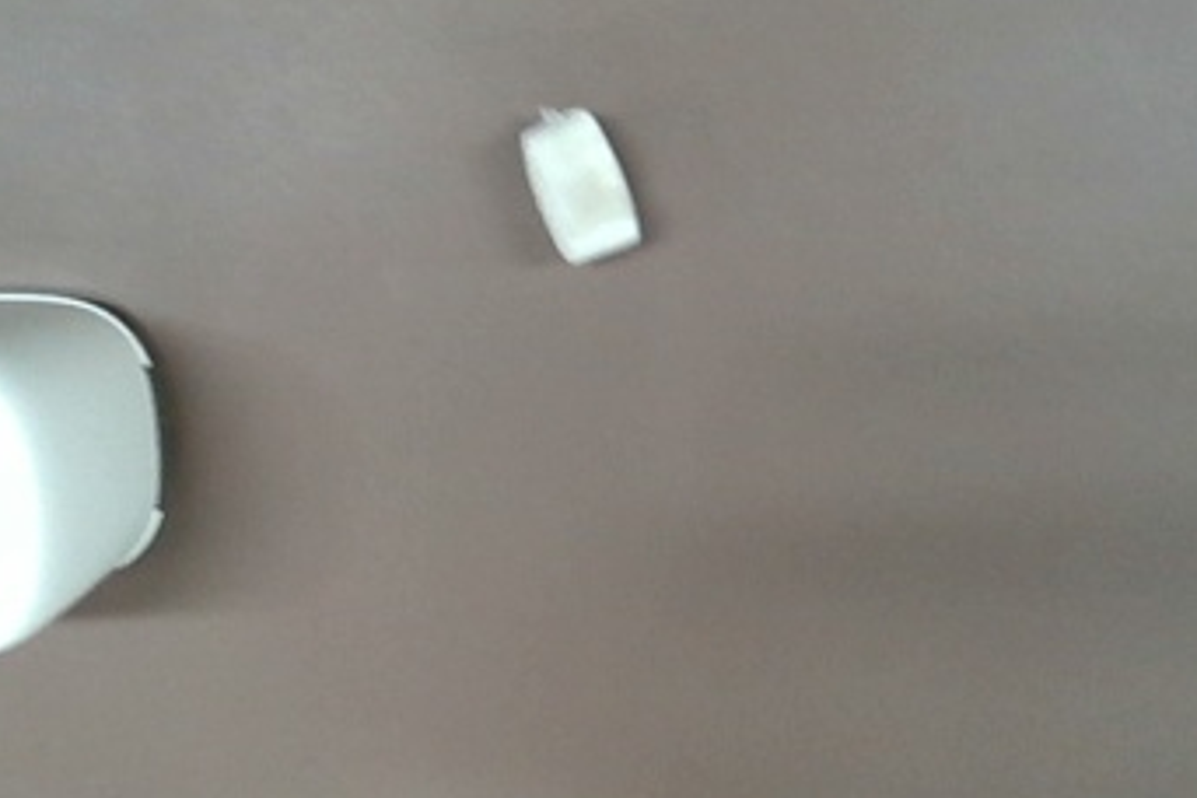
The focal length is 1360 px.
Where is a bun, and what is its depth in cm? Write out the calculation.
Pixel: (579, 183)
Edge pixels: (552, 110), (604, 256)
Apparent size = √((604 − 552)² + (256 − 110)²) = 155 px
Actual size ≈ 6.9 cm
Depth = focal length × actual size / apparent size = 1360 × 6.9 / 155 = 60.5 cm
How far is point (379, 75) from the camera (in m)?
0.625
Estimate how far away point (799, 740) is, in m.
0.674
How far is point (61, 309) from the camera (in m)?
0.632
